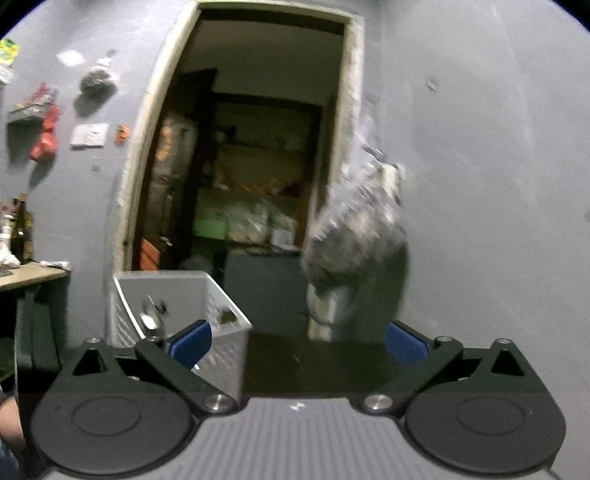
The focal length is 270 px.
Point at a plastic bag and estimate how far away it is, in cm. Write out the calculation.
Pixel: (357, 230)
Opposite edges: (329, 195), (403, 231)
Span in pixels = √((403 − 329)² + (231 − 195)²) = 82 px
Physical span ≈ 19.0 cm
Depth = focal length × physical span ÷ span in pixels = 270 × 19.0 ÷ 82 = 62.6 cm
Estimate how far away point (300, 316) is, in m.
1.253
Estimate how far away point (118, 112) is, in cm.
73.1
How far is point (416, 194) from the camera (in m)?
0.610
